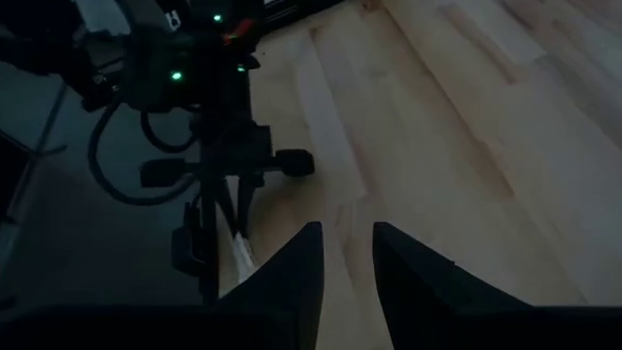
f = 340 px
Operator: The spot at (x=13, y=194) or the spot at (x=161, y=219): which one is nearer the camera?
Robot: the spot at (x=161, y=219)
